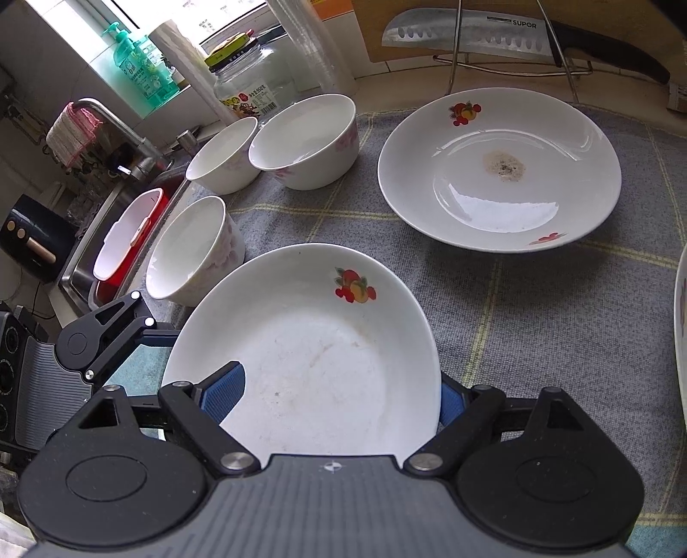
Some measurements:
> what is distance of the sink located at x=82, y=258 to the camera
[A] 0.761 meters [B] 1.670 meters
A
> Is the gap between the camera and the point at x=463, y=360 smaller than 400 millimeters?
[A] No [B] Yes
B
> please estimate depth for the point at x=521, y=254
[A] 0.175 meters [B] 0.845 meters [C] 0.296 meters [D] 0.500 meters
A
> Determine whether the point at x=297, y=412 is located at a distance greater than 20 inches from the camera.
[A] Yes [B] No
B
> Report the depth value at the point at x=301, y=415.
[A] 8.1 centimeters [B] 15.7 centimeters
B
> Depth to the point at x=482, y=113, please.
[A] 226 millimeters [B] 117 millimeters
A
